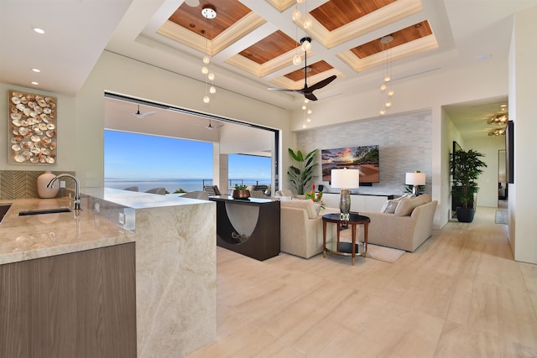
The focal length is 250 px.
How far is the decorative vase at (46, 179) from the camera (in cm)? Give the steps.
Endpoints: (48, 171), (48, 198)
Actual size ≈ 35.3 cm
Size in the image = 198 - 171 = 27 px
Depth = focal length * actual size / size in the image = 250 * 35.3 / 27 = 326.9 cm
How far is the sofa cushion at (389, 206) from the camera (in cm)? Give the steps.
Endpoints: (380, 211), (399, 199)
Actual size ≈ 38.0 cm
Size in the image = sqrt((399 - 380)^2 + (211 - 199)^2) = 22 px
Depth = focal length * actual size / size in the image = 250 * 38.0 / 22 = 431.8 cm
